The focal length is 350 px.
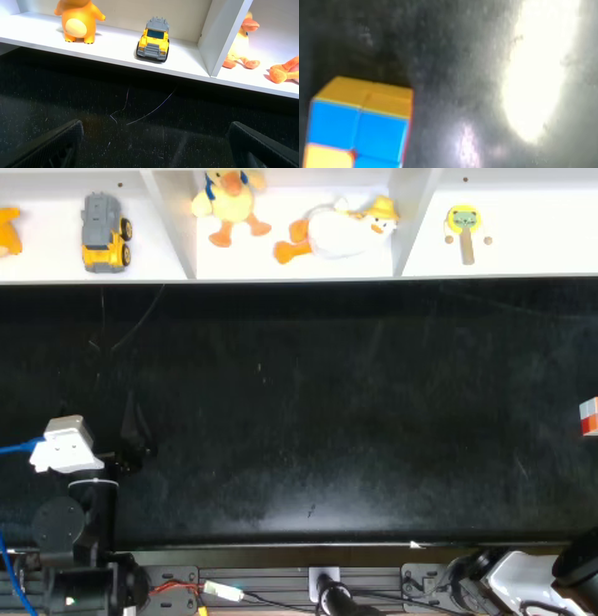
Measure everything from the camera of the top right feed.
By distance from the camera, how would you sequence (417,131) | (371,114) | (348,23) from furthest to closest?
1. (417,131)
2. (348,23)
3. (371,114)

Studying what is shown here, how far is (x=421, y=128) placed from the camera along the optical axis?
0.750ft

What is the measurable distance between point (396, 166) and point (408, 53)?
0.071 meters

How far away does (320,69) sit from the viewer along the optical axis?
214 mm

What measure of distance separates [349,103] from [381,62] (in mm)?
48

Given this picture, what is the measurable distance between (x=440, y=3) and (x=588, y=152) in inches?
5.27

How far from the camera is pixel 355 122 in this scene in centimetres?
17.3

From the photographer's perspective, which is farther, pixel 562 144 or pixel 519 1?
pixel 562 144

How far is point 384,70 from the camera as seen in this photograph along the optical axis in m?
0.218

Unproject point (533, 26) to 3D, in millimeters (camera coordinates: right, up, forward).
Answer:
(49, 35, 218)

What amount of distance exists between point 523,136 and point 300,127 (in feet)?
0.479

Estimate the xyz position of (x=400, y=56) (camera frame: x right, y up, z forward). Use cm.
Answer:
(-3.0, 1.7, 21.6)

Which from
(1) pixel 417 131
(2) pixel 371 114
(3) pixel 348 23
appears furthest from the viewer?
(1) pixel 417 131

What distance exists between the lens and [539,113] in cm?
23.2

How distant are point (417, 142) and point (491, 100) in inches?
2.15

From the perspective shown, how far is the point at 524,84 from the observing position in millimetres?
227

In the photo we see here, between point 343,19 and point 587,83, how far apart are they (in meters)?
0.155

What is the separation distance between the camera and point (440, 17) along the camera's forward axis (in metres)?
0.212

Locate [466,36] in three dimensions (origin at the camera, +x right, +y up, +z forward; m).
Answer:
(0.010, 0.029, 0.216)

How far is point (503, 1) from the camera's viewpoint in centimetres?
21.3

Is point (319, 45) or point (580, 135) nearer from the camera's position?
point (319, 45)

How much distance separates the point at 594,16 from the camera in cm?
21.9

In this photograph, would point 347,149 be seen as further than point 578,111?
No
